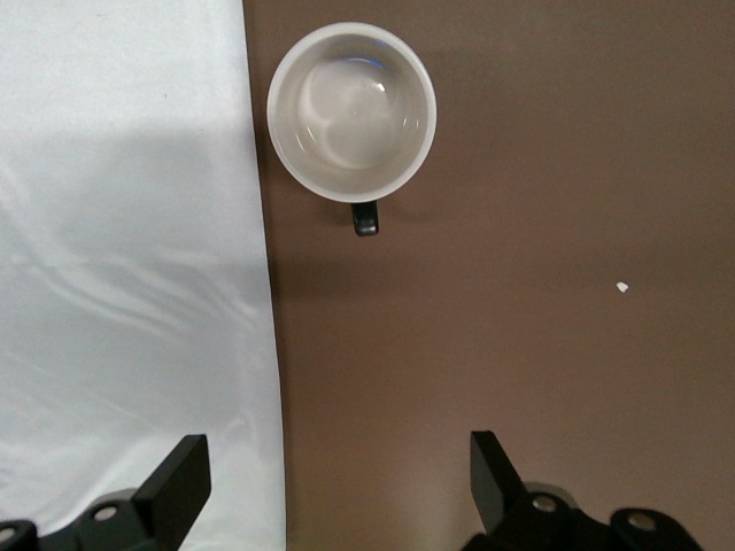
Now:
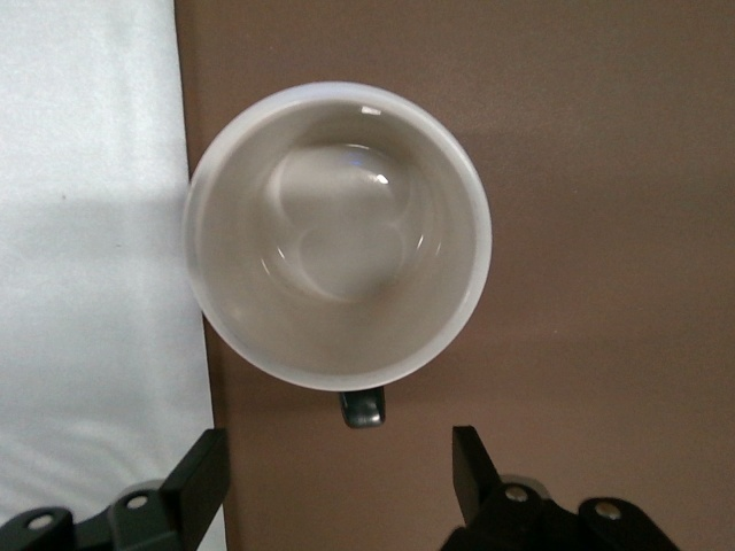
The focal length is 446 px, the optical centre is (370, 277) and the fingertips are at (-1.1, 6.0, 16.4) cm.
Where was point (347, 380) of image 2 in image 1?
[356, 196]
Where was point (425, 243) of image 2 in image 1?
[406, 127]
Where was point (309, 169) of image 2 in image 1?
[329, 76]
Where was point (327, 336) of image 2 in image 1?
[344, 181]
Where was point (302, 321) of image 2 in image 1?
[329, 176]
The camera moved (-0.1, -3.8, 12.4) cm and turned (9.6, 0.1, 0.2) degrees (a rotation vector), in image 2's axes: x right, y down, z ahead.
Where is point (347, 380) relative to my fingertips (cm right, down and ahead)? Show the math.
Match in image 1: (356, 196)
Lens distortion: small
Without the rotation = (356, 196) rotated by (-9.6, -0.1, -0.2) degrees = (355, 272)
Parallax in y = 272 - 380 = -108 px
Pixels from centre = 272 - 277 = -5 px
Depth = (focal length * move down - pixels from centre * move ahead) / parallax = (446 * (-3.8) - (-5) * 12.4) / (-108) = (-1694.8 - (-62)) / (-108) = -1632.8 / (-108) = 15.1 cm
Right of the camera = (x - centre x) * depth / focal length = (347 - 370) * 15.1 / 446 = -0.8 cm
Down from the camera = (y - centre y) * depth / focal length = (380 - 277) * 15.1 / 446 = 3.5 cm
From the fingertips = (right, down, depth) - fingertips = (-0.8, 3.5, 15.1) - (-1.1, 6.0, 16.4) = (0.3, -2.5, -1.3) cm
Would the fingertips close on that exact spot? no
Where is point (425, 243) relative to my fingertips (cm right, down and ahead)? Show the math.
Match in image 1: (406, 127)
Lens distortion: small
Without the rotation = (406, 127) rotated by (-9.6, -0.1, -0.2) degrees = (403, 206)
Parallax in y = 206 - 243 = -37 px
Pixels from centre = 206 - 277 = -71 px
Depth = (focal length * move down - pixels from centre * move ahead) / parallax = (446 * (-3.8) - (-71) * 12.4) / (-37) = (-1694.8 - (-880.4)) / (-37) = -814.4 / (-37) = 22.0 cm
Right of the camera = (x - centre x) * depth / focal length = (425 - 370) * 22.0 / 446 = 2.7 cm
Down from the camera = (y - centre y) * depth / focal length = (243 - 277) * 22.0 / 446 = -1.7 cm
From the fingertips = (right, down, depth) - fingertips = (2.7, -1.7, 22.0) - (-1.1, 6.0, 16.4) = (3.8, -7.7, 5.6) cm
Would the fingertips close on that exact spot? no
